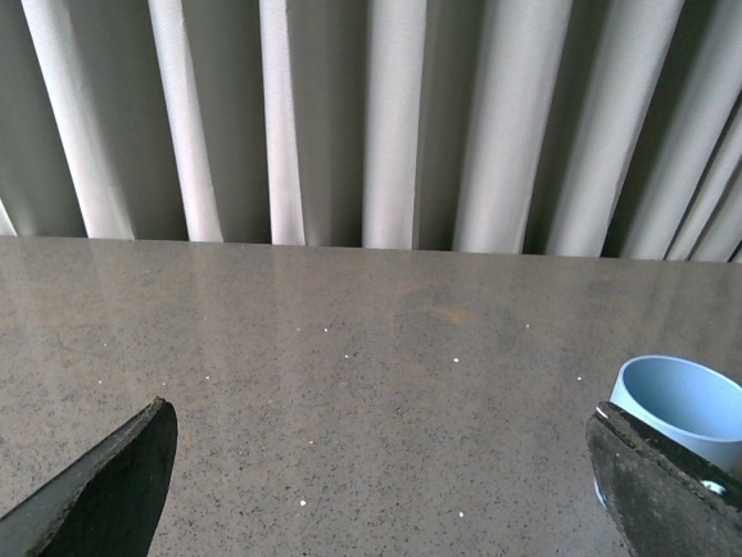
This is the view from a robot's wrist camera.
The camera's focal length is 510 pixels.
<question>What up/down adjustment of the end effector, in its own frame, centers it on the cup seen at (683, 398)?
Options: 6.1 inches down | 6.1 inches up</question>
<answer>6.1 inches down</answer>
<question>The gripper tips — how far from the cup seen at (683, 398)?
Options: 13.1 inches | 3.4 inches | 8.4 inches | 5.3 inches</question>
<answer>13.1 inches</answer>
